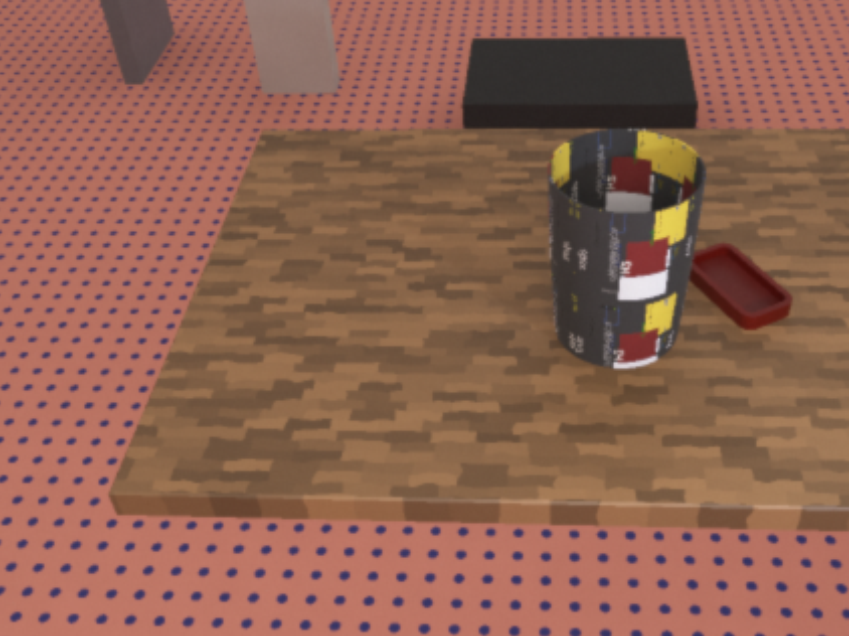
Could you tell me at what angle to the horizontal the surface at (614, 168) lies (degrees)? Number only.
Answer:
88
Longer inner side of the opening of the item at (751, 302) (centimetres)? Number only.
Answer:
10
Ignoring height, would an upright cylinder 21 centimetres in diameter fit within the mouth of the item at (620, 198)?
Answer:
No
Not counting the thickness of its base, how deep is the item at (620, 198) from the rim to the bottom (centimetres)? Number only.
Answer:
17
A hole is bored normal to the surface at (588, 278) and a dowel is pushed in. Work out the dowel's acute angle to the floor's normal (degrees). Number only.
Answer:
88
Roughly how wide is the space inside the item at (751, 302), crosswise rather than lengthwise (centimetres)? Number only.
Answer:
4
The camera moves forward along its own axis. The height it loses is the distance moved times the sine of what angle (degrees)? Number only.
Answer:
41
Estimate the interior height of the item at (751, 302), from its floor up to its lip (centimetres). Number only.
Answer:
1
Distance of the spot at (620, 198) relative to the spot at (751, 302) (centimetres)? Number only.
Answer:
16
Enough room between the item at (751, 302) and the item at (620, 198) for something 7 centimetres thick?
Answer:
No
